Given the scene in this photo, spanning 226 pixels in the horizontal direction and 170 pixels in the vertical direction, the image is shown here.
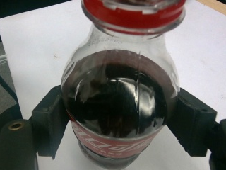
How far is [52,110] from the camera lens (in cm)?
7.2

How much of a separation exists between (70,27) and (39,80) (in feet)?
0.520

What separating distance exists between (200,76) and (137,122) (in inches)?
9.41

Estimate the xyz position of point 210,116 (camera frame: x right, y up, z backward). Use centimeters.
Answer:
(4.6, -1.5, -7.6)

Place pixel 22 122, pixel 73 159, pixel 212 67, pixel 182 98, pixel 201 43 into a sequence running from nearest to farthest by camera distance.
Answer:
pixel 22 122, pixel 182 98, pixel 73 159, pixel 212 67, pixel 201 43

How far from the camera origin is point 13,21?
0.352 metres

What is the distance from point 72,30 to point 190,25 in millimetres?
266

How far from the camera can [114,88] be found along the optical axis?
2.82 inches

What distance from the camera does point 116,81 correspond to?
7.2 cm

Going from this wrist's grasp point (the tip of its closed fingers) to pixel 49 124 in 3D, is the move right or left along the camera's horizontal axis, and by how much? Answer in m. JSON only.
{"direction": "left", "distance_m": 0.030}

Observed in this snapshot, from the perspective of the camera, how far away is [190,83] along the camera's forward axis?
0.258 meters

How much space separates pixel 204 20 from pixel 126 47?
0.387 metres

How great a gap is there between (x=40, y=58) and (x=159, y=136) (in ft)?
0.794

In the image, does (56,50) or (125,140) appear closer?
(125,140)

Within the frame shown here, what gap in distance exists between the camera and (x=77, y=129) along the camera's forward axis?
0.086 metres

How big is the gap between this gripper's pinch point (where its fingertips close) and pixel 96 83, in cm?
4.1

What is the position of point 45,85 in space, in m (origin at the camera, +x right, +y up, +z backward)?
(-0.111, -0.001, -0.245)

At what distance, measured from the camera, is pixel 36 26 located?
1.122 ft

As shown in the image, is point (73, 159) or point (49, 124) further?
point (73, 159)

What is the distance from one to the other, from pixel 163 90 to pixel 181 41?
0.283 m

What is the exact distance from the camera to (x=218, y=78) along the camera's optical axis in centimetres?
26.6

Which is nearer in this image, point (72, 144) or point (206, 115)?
point (206, 115)

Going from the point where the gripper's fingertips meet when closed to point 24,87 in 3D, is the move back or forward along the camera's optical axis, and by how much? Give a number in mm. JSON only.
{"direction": "forward", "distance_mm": 128}

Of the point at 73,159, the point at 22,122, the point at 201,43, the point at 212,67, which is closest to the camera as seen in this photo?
the point at 22,122

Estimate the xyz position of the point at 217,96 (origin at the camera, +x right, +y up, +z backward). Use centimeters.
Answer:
(15.8, -1.8, -24.4)

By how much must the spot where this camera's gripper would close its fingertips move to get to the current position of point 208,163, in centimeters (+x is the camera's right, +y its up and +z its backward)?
(11.0, -8.5, -7.4)

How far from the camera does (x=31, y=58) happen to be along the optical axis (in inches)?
11.05
